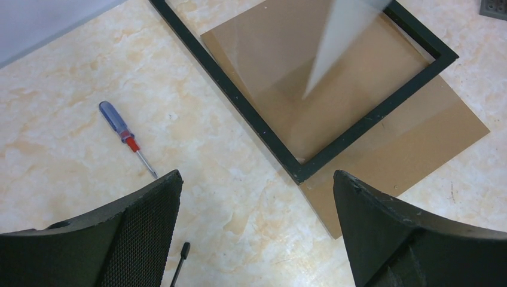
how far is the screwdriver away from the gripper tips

around 374 mm

